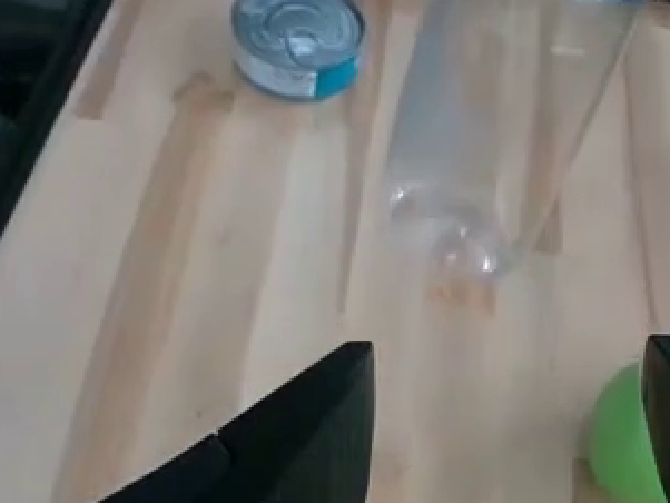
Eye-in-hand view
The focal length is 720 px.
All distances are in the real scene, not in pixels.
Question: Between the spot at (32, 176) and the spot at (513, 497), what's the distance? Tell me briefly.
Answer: It's about 31.9 cm.

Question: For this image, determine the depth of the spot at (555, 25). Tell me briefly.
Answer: Maybe 22.2 cm.

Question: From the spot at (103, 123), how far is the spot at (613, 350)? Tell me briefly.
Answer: Roughly 33.5 cm.

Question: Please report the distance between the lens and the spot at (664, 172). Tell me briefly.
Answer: Somewhere near 48.5 cm.

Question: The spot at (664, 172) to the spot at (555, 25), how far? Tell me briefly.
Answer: About 31.0 cm apart.

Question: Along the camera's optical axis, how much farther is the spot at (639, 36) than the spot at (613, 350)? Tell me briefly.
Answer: It's 15.1 cm farther away.

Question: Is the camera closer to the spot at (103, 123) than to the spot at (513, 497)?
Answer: nope

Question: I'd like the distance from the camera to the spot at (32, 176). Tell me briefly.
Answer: 44.2 cm from the camera.

